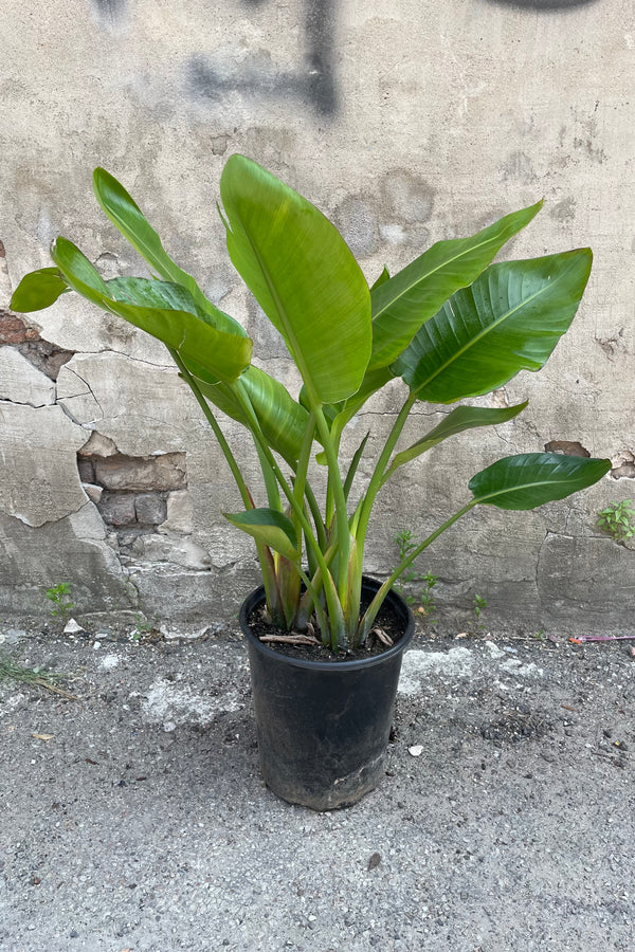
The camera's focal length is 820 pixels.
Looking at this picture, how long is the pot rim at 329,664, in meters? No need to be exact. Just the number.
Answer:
0.3
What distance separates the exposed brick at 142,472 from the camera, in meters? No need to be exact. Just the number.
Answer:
1.8
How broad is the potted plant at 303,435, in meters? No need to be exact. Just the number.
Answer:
0.9
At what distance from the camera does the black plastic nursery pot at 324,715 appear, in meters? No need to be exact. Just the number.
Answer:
1.3
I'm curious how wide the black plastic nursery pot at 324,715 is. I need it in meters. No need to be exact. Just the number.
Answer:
0.2
